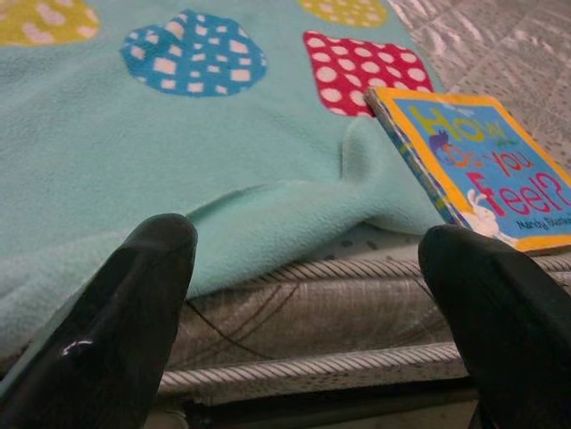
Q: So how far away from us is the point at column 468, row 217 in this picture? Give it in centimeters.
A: 25.0cm.
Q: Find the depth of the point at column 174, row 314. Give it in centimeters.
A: 8.5cm.
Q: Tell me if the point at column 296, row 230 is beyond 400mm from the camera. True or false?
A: False.
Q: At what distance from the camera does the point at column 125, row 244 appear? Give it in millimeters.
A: 78mm.
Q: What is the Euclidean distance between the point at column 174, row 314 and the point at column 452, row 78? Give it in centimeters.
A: 43.3cm.
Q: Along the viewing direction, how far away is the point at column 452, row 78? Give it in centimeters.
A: 41.5cm.
